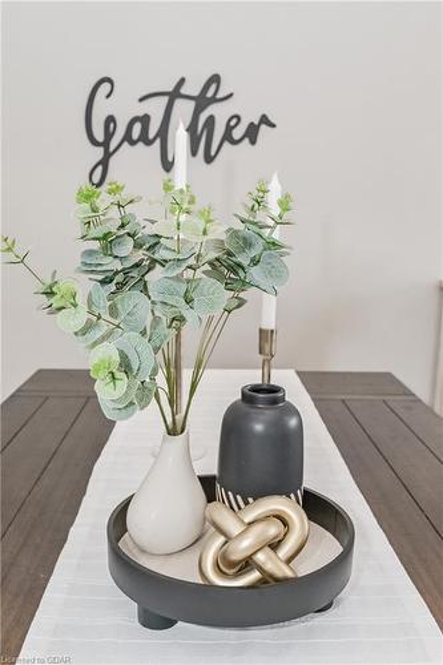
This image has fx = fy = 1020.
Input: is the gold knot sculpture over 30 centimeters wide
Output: nope
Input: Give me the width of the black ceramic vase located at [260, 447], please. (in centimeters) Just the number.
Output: 12
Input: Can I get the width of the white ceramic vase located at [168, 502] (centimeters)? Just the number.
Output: 10
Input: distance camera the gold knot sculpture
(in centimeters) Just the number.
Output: 135
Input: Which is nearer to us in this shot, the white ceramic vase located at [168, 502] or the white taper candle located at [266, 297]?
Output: white ceramic vase
